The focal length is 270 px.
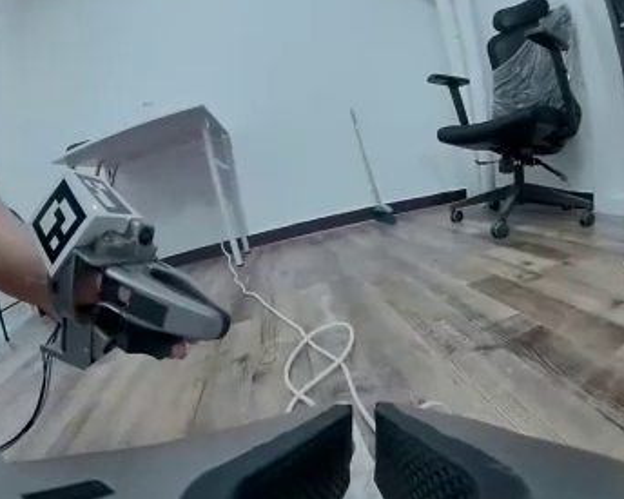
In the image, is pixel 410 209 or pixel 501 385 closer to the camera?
pixel 501 385

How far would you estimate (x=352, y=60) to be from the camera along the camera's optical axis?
1658mm

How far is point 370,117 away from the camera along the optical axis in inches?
68.99

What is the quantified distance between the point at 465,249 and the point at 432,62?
1.673 metres

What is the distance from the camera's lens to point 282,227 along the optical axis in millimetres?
1842

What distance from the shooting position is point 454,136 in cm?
104.6

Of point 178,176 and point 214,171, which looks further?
point 178,176

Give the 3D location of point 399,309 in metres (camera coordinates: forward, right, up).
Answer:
(0.581, 0.196, -0.135)

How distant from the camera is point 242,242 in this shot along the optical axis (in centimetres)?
176.4

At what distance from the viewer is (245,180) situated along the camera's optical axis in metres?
1.758

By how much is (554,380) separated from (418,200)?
5.872ft

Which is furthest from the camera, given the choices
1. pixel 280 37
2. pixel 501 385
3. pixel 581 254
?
pixel 280 37

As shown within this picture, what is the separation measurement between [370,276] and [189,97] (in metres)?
1.634

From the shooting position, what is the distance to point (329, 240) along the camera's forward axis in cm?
153.0

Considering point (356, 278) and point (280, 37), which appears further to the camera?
point (280, 37)

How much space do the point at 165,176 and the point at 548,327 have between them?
6.528ft

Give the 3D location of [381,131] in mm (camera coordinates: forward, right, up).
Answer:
(1780, 463, 826)

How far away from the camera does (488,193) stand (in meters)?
1.141

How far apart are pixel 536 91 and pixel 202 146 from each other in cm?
187.2

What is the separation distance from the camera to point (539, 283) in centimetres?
49.6

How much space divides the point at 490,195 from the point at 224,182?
1.547 meters

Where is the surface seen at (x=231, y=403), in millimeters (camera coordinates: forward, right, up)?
(404, -138, -246)

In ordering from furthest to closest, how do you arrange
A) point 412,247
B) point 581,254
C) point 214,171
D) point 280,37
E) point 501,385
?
point 280,37
point 214,171
point 412,247
point 581,254
point 501,385
